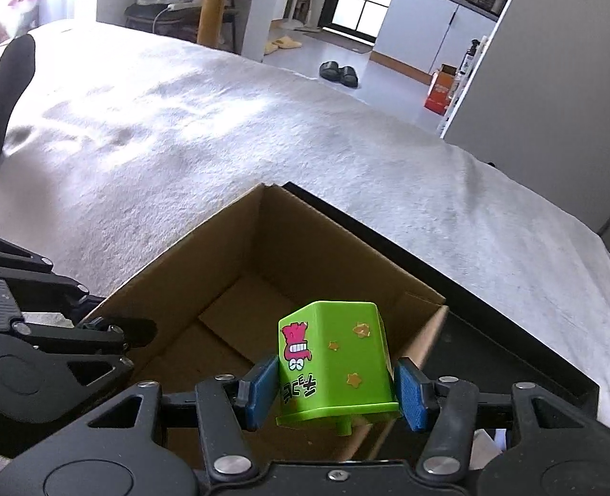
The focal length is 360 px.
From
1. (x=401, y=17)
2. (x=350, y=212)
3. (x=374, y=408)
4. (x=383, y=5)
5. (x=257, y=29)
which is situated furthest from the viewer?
(x=383, y=5)

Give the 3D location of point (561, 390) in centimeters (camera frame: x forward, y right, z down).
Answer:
(26.7, 25.6, 14.0)

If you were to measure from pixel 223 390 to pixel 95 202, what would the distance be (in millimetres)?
308

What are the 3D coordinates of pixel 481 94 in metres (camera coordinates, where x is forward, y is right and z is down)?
(1.199, 0.686, -0.629)

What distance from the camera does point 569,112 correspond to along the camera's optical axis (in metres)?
1.03

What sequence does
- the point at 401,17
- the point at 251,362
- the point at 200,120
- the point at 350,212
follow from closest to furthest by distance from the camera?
the point at 251,362
the point at 350,212
the point at 200,120
the point at 401,17

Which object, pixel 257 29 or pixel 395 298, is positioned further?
pixel 257 29

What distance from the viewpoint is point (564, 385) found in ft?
0.88

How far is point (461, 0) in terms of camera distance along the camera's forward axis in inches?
69.37

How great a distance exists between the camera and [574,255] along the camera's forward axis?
1.436 ft

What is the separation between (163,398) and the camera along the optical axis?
0.08 m

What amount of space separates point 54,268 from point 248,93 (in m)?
0.43

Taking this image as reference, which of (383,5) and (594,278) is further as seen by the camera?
(383,5)

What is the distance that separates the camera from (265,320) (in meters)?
0.26

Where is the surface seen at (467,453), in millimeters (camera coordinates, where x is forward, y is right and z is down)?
(54, 30, 39)

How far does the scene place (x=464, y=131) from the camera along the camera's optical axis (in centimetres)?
132.8

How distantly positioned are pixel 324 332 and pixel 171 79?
0.60m

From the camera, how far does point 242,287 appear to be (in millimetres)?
272

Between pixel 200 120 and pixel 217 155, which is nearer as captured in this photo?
pixel 217 155

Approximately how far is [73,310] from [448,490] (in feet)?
0.54

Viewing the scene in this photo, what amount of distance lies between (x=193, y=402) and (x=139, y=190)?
31.0 centimetres

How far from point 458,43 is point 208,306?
2476mm

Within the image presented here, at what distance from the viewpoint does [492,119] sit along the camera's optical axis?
123.3cm
